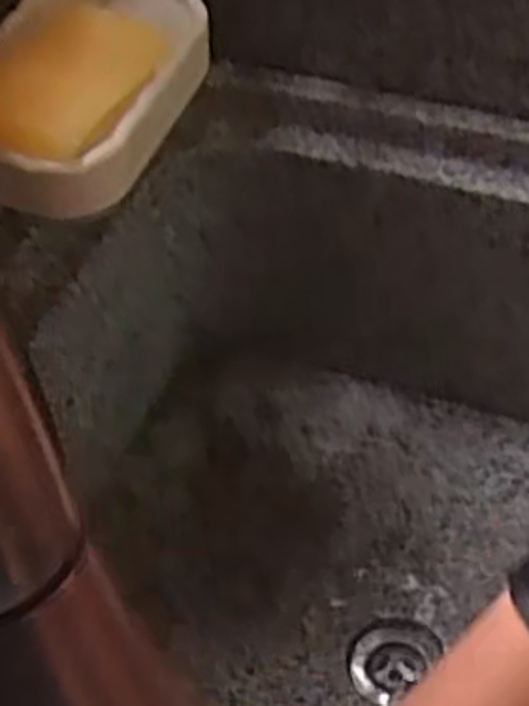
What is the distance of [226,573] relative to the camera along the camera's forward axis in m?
0.69

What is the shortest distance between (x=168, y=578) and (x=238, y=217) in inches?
9.23

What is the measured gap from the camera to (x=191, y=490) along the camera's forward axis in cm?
72.2

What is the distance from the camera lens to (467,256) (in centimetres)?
69.6

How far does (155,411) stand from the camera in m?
0.78

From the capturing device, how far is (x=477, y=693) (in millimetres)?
375

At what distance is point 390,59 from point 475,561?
310 millimetres

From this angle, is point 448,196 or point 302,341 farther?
point 302,341

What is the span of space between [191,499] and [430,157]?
0.26 metres

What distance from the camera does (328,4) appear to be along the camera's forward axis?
2.170 feet

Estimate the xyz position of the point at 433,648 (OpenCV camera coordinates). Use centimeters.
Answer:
(10.7, 18.5, 67.9)

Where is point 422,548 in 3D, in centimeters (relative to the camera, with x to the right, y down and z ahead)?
(10.3, 12.7, 70.9)

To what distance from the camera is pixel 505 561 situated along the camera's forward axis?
0.71 m

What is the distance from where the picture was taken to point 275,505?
2.396ft

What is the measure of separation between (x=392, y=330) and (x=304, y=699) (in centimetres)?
25.1

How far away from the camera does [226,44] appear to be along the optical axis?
0.69 meters

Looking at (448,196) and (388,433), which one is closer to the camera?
(448,196)

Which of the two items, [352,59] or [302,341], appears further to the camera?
[302,341]

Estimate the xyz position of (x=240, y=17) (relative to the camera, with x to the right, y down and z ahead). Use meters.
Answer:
(-0.015, -0.193, 0.680)

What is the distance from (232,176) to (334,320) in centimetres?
12.0

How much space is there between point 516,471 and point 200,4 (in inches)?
14.68
